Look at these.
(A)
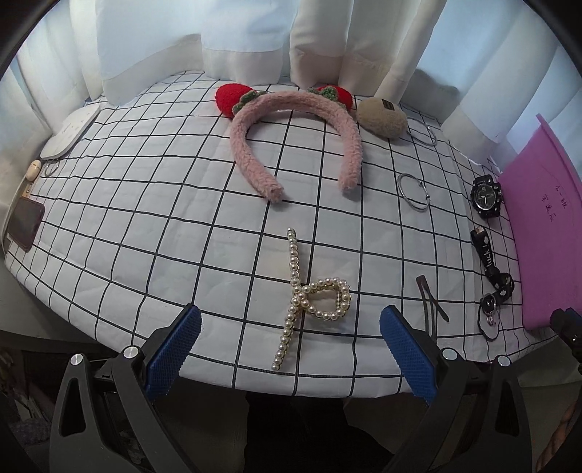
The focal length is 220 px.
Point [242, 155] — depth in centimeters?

20.6 centimetres.

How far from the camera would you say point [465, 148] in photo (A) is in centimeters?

28.7 centimetres.

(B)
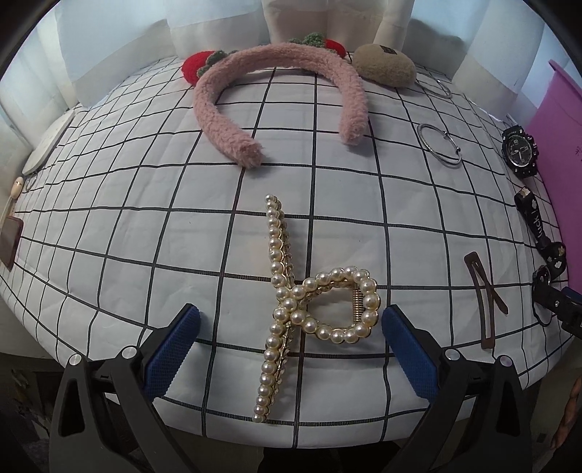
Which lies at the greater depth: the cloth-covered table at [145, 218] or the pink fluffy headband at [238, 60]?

The pink fluffy headband.

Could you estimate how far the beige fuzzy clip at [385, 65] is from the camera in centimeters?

16.5 centimetres.

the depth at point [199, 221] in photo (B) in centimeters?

13.2 centimetres.

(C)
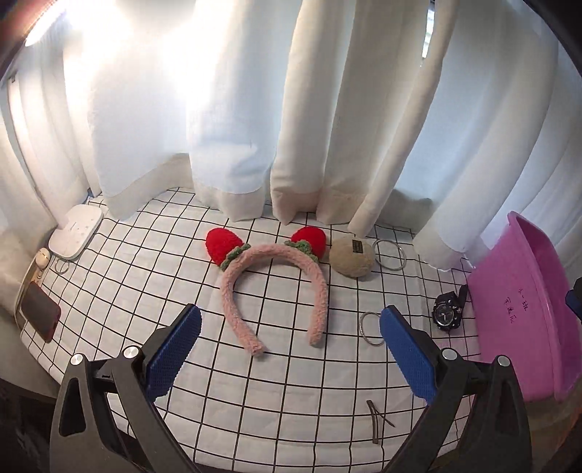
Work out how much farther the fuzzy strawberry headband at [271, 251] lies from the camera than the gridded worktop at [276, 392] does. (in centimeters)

9.7 centimetres.

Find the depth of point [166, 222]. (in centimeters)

37.6 centimetres.

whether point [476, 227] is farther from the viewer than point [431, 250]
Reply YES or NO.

NO.

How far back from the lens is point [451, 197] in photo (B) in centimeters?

14.0 centimetres.

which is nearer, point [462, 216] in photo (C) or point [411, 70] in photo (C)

Point [411, 70] in photo (C).

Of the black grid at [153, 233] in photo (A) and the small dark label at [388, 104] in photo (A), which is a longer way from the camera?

The small dark label.

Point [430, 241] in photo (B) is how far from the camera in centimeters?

12.7 centimetres.

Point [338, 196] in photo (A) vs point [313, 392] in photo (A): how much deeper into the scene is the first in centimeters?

7.8 centimetres.

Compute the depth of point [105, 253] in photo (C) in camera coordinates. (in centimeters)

31.2 centimetres.

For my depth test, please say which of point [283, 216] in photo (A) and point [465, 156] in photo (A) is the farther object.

Point [465, 156] in photo (A).

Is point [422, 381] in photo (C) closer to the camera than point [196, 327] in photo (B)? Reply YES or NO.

YES.

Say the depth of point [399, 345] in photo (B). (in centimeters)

8.5 centimetres.

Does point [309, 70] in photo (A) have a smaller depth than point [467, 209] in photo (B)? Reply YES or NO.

NO.

